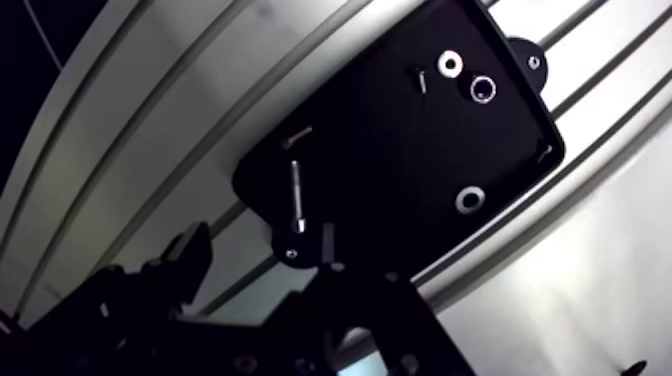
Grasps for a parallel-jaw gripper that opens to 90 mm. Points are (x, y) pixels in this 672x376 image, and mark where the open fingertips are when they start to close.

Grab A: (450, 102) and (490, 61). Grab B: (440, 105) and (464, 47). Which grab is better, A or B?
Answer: A

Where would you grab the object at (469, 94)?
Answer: [[463, 115], [488, 60]]

